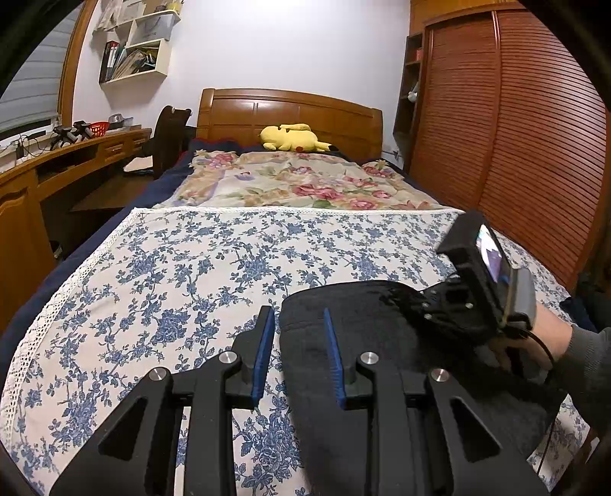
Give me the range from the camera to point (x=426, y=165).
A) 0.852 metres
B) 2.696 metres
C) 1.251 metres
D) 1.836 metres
C
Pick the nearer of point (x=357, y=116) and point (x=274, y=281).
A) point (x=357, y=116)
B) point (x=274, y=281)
B
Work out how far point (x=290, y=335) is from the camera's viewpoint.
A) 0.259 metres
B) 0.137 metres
A
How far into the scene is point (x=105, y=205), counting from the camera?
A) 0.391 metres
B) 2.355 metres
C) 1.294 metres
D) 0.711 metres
D
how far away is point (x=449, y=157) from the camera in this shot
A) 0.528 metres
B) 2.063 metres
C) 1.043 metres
C
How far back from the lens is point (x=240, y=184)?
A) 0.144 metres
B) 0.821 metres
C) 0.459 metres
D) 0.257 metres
B
